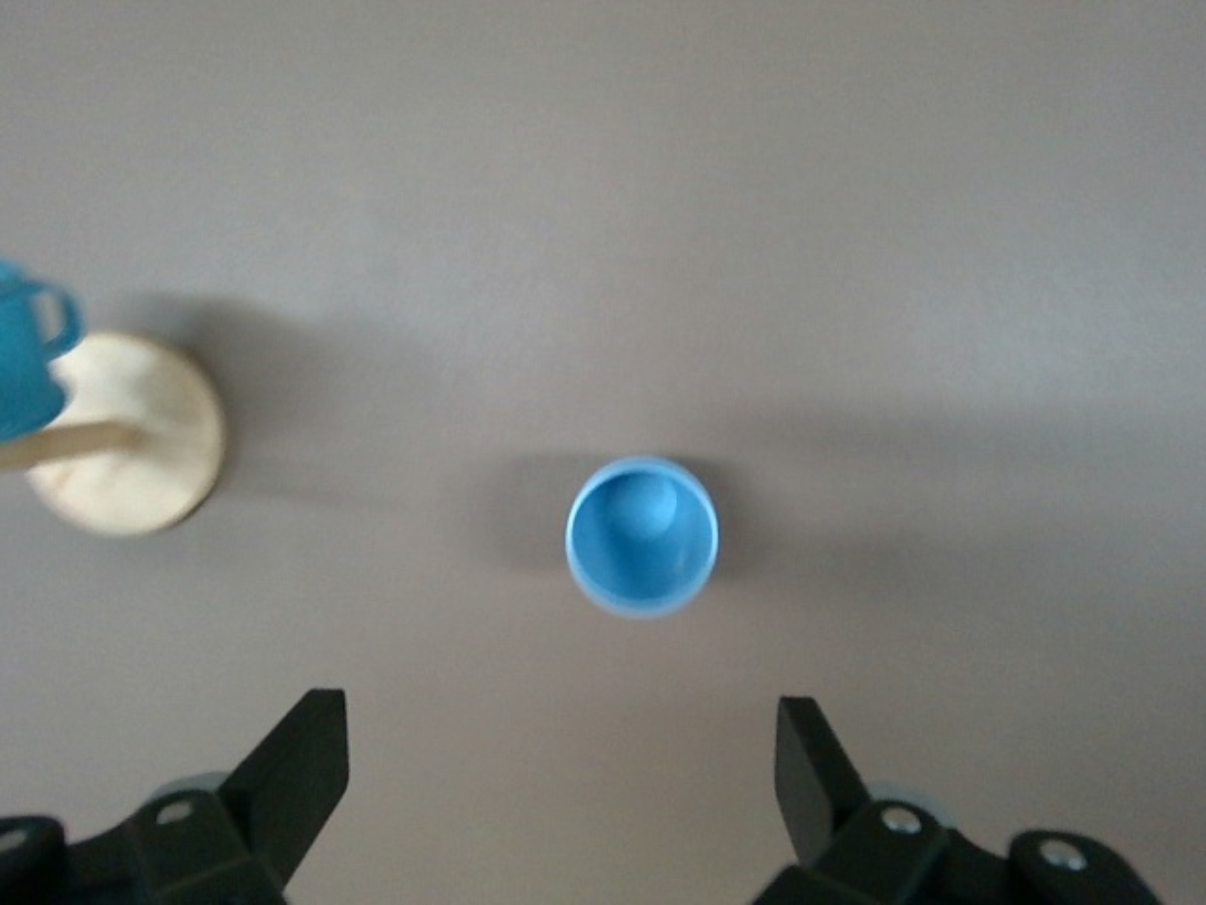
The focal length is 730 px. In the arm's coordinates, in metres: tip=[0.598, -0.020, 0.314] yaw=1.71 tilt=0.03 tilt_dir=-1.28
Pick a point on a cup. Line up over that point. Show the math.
Cup: at (31, 396)
Spot straight below the gripper: (605, 513)
Gap right in the image ≈ -0.273 m
Gap up in the image ≈ 0.082 m
Image right, in the arm's axes = (cos(yaw), sin(yaw)) = (cos(1.71), sin(1.71)) = (-0.139, 0.990)
Image up, in the arm's axes = (-sin(yaw), cos(yaw)) = (-0.990, -0.139)
Move = gap right · image right + gap up · image up = -0.273 · (-0.139, 0.990) + 0.082 · (-0.990, -0.139) = (-0.043, -0.282) m
Goal = tip + move = (0.598, -0.020) + (-0.043, -0.282) = (0.555, -0.302) m
Distance to move = √((-0.043)² + (-0.282)²) = 0.285 m
Already lined up (within 0.02 m)? 0.285 ≥ 0.02, so no
